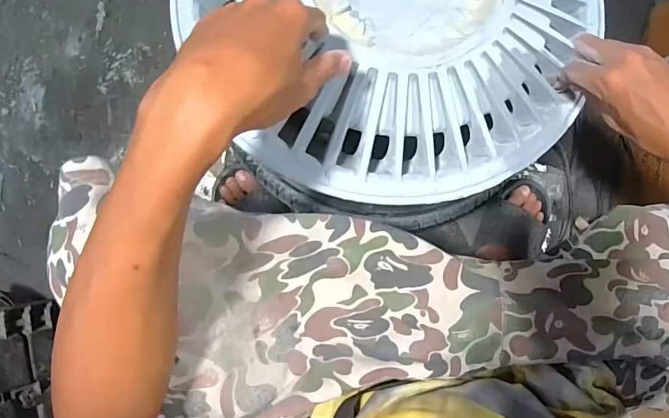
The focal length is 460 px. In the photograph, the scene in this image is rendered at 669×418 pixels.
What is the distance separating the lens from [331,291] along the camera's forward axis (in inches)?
16.49

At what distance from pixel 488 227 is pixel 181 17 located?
0.56 metres

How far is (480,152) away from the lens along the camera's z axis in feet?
1.35

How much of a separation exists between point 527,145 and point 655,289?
0.642 ft

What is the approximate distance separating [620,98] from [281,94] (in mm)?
243

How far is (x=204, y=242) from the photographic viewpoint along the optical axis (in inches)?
12.91

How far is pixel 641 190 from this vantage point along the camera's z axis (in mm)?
701

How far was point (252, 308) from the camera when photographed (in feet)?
1.17

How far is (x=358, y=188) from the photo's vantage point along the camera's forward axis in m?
0.39

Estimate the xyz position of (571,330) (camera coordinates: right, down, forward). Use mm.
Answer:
(226, 121, 391)

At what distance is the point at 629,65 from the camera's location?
27.3 centimetres

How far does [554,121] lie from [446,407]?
28.7 cm

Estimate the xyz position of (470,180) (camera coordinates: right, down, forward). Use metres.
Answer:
(0.121, -0.025, 0.397)

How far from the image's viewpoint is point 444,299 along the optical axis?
1.420ft

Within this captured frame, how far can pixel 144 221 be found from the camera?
0.21 m

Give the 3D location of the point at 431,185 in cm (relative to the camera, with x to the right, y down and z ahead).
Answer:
(8.6, -2.1, 39.9)
